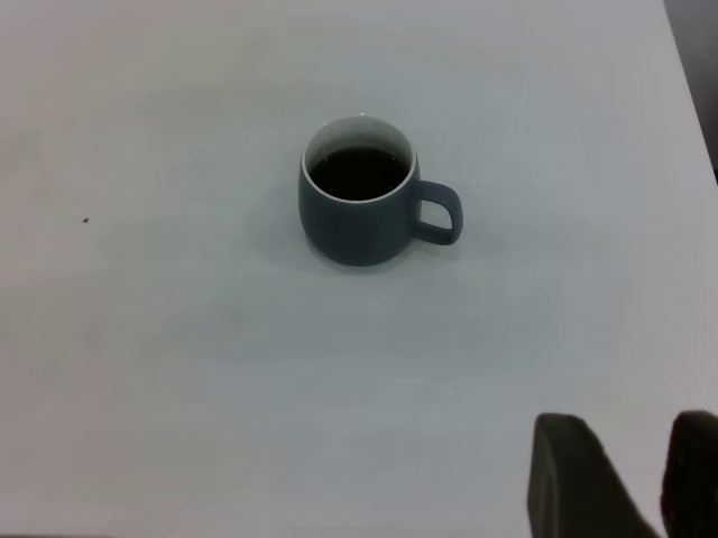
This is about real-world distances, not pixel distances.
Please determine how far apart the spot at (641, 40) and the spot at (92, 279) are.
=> That's roughly 0.555 m.
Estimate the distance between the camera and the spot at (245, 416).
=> About 0.478 m.
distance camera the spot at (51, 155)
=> It's about 0.586 m away.
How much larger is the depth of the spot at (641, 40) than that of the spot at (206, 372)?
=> Just about 0.180 m.
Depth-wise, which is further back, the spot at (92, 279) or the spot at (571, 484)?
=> Farther: the spot at (92, 279)
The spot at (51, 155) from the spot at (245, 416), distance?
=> About 0.291 m apart.
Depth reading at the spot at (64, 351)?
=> 0.499 m or so.
